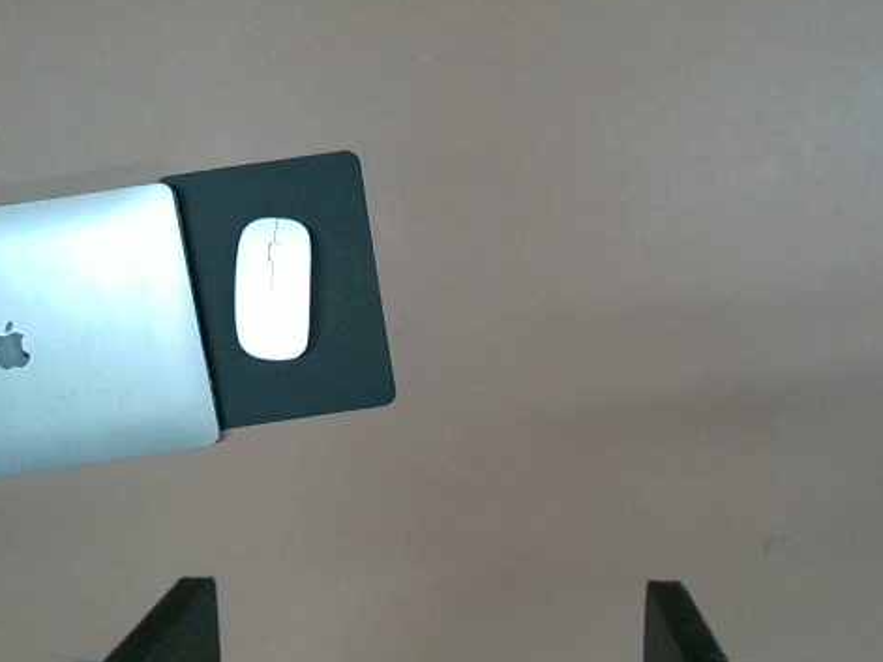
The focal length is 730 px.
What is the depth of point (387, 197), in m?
0.583
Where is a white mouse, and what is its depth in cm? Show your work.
Location: (272, 278)
Opposite edges: (272, 218), (272, 359)
Span in pixels = 359 - 218 = 141 px
Real span ≈ 11.1 cm
Depth = focal length * real span / span in pixels = 730 * 11.1 / 141 = 57.5 cm
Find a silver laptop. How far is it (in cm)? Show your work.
Location: (34, 327)
Opposite edges: (7, 206), (45, 468)
Span in pixels = sqrt((45 - 7)^2 + (468 - 206)^2) = 265 px
Real span ≈ 21.0 cm
Depth = focal length * real span / span in pixels = 730 * 21.0 / 265 = 57.8 cm
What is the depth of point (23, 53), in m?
0.554
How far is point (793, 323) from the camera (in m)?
0.615
